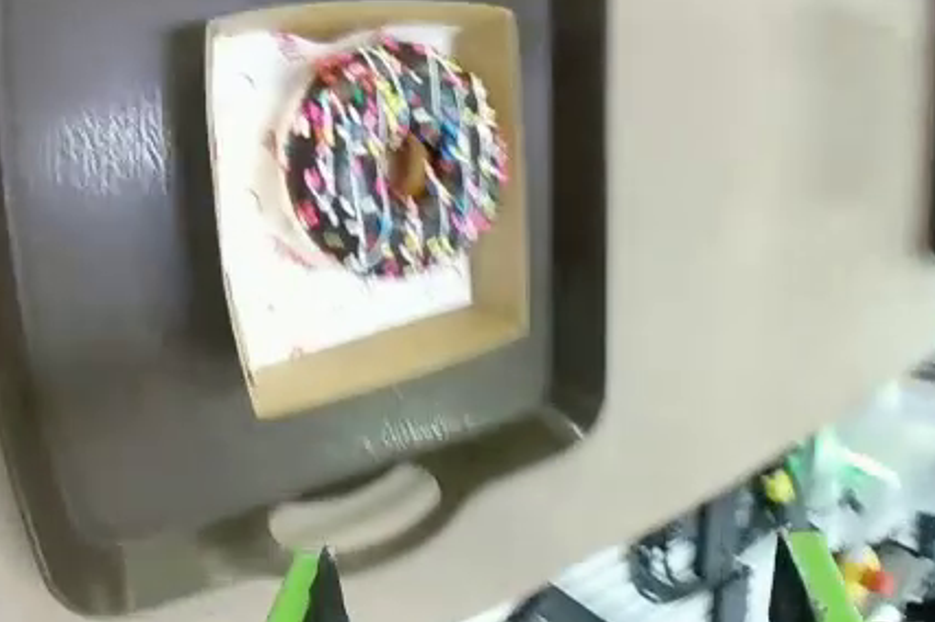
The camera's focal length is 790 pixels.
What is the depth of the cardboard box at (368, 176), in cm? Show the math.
Real span ≈ 15.2 cm
Opposite edges: (358, 3), (381, 388)
Apparent span = sqrt((381 - 358)^2 + (388 - 3)^2) = 386 px
Distance = focal length * real span / apparent span = 790 * 15.2 / 386 = 31.1 cm
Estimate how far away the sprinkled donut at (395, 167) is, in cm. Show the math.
Real span ≈ 8.7 cm
Opposite edges: (354, 48), (427, 267)
Apparent span = sqrt((427 - 354)^2 + (267 - 48)^2) = 231 px
Distance = focal length * real span / apparent span = 790 * 8.7 / 231 = 29.8 cm
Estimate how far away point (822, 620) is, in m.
0.107
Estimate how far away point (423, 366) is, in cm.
32.8
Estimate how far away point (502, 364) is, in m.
0.398
